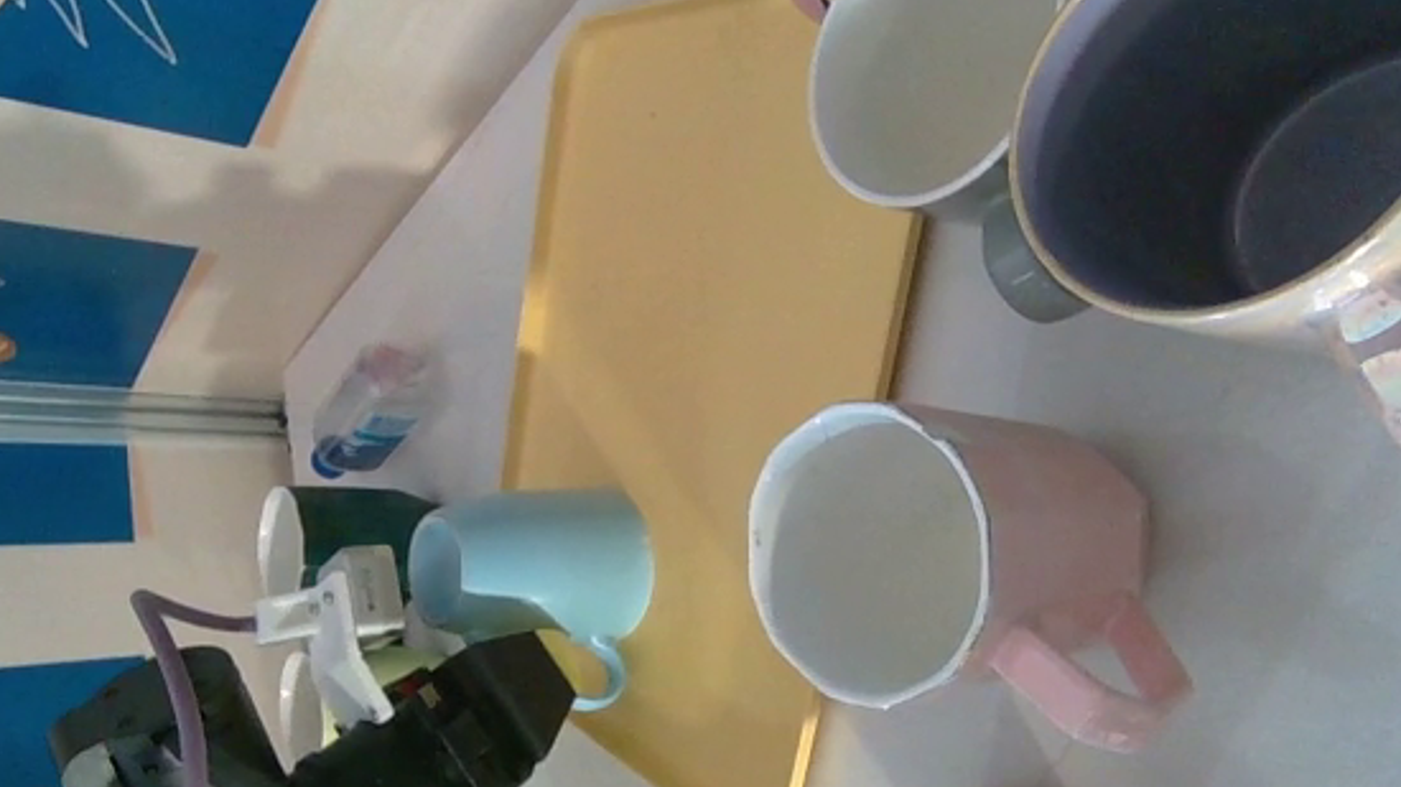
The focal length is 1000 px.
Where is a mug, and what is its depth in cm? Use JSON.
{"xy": [933, 548], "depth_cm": 34.4}
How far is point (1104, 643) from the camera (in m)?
0.306
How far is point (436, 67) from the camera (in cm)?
63.0
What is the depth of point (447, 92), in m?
0.654
